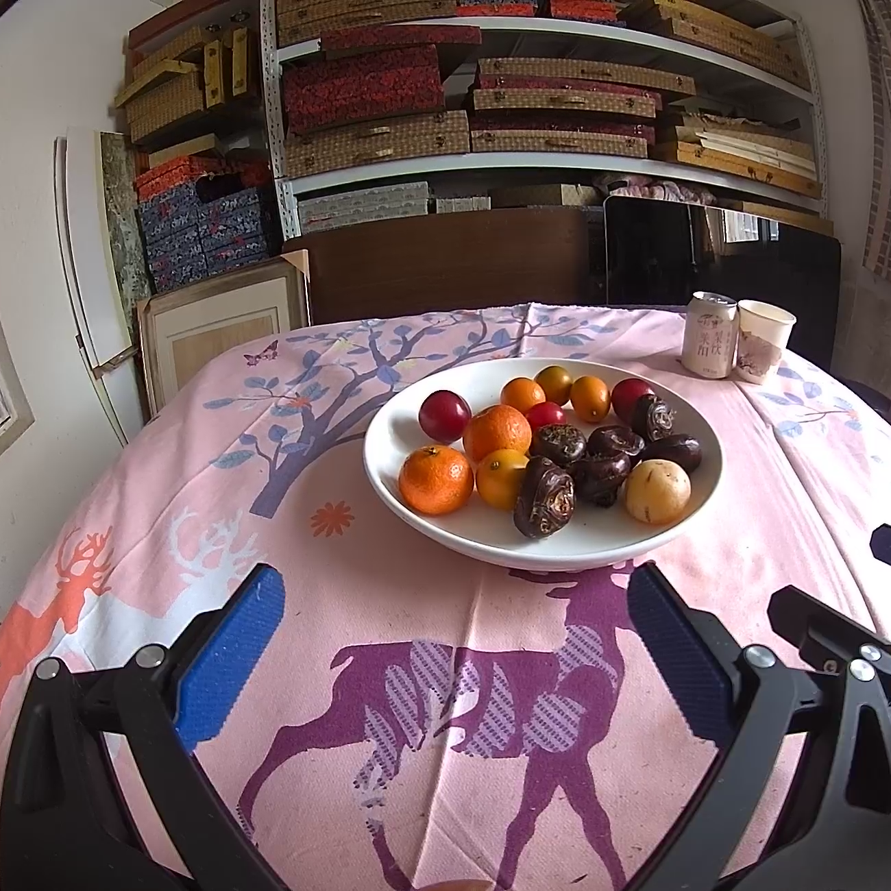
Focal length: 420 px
The paper cup lies, in relation to the orange at (435, 474), on the right side of it in the image.
Vertical direction in the photo, the paper cup to the white oval plate at (599, 536): down.
Taking the red fruit at (626, 394) as reference, the paper cup appears on the right side in the photo.
direction to move the paper cup to reach the white oval plate at (599, 536), left or right: left
In image terms, the vertical direction the red fruit at (626, 394) must move to reach the white oval plate at (599, 536) is down.
Pushing the white oval plate at (599, 536) to the paper cup moves it, in depth from the camera, farther
